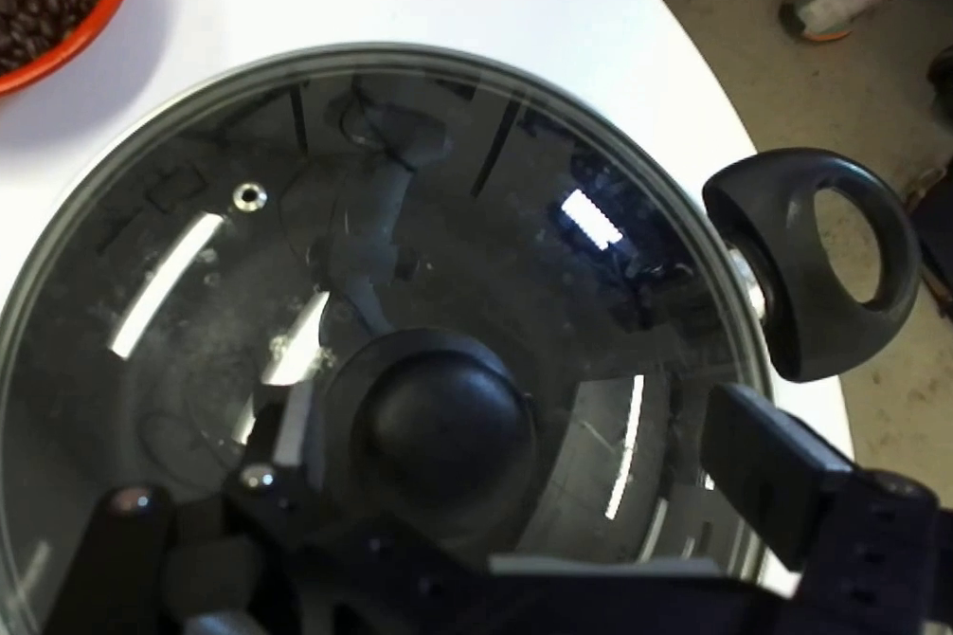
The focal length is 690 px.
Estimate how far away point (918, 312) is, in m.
1.275
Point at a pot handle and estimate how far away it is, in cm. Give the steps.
Position in the image: (828, 330)
Edges: (780, 150), (869, 357)
Size in pixels = √((869 − 780)² + (357 − 150)²) = 225 px
Real size ≈ 8.0 cm
Distance from the camera = focal length × real size / size in pixels = 690 × 8.0 / 225 = 24.5 cm
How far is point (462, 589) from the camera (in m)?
0.086
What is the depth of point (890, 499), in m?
0.111
